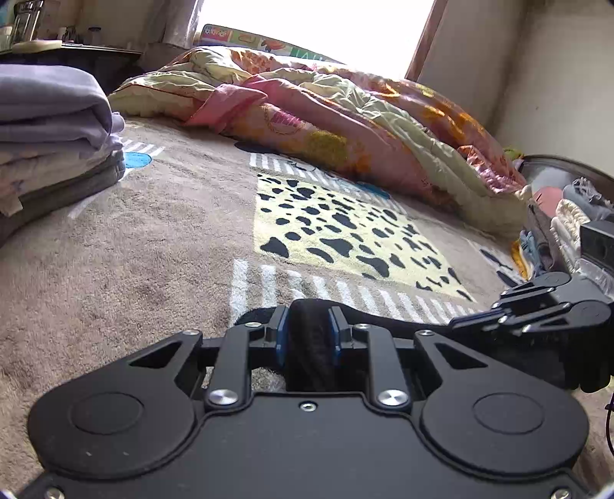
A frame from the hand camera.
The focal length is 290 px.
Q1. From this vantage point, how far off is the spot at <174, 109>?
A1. 58.6cm.

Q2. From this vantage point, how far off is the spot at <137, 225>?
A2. 23.1cm.

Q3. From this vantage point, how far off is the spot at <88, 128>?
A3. 16.9cm.

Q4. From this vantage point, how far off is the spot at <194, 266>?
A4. 21.6cm.

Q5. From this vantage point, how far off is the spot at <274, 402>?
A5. 6.0cm.

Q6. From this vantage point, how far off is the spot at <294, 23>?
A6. 125.9cm.

